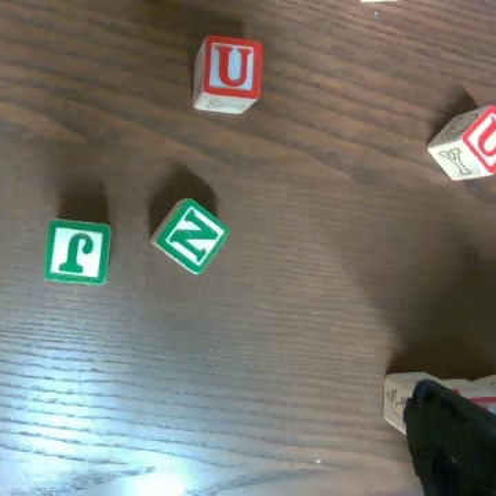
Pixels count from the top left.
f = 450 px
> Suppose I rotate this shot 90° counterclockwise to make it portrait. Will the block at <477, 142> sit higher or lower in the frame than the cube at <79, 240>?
higher
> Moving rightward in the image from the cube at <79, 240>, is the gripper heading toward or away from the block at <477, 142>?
toward
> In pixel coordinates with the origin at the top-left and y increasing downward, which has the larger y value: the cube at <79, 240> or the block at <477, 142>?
the cube
